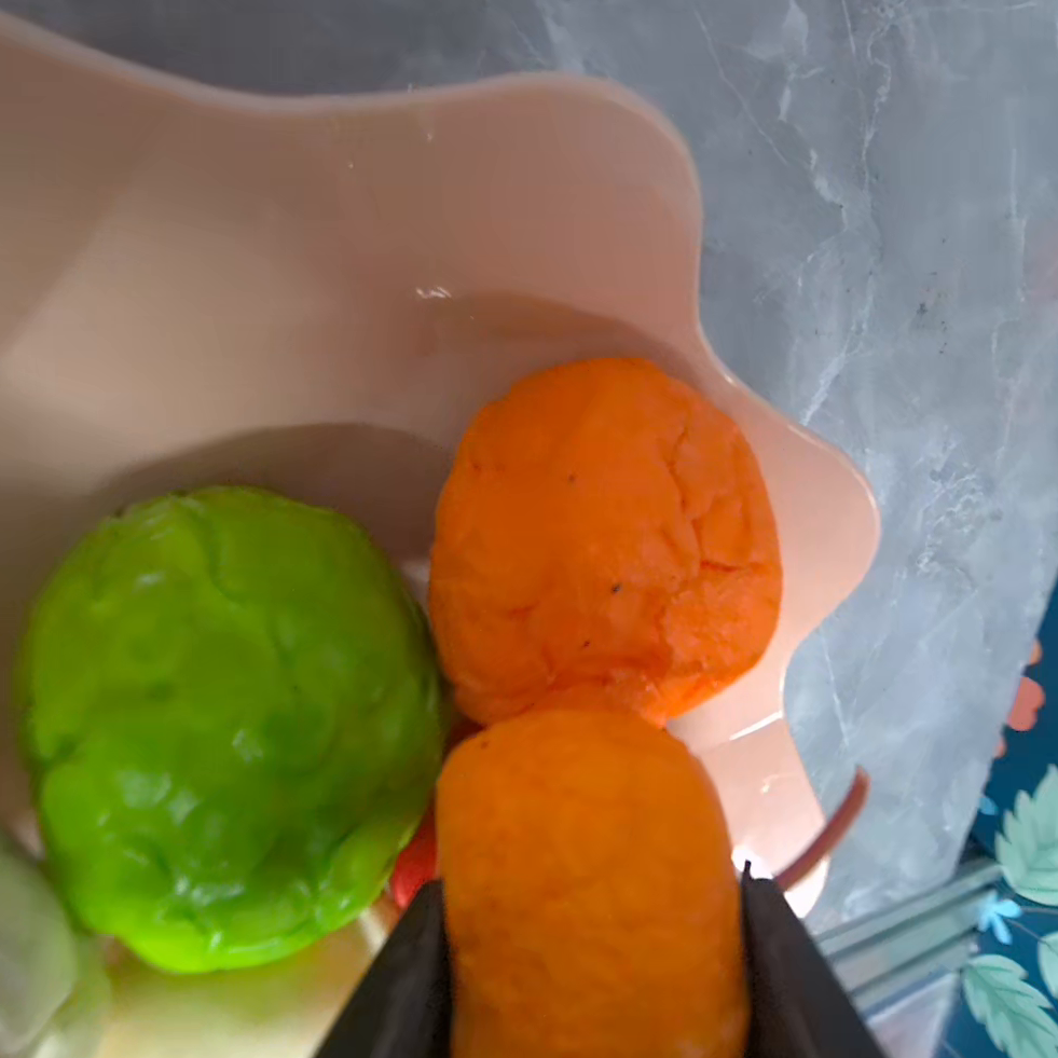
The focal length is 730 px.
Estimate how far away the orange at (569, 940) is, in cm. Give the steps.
Physical span ≈ 3.3 cm
Edges: (450, 947), (741, 930)
Span in the image = √((741 − 450)² + (947 − 930)²) = 291 px
Distance = focal length × physical span ÷ span in the image = 730 × 3.3 ÷ 291 = 8.3 cm
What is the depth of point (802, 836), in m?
0.187
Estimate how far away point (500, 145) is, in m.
0.100
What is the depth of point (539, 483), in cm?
11.6
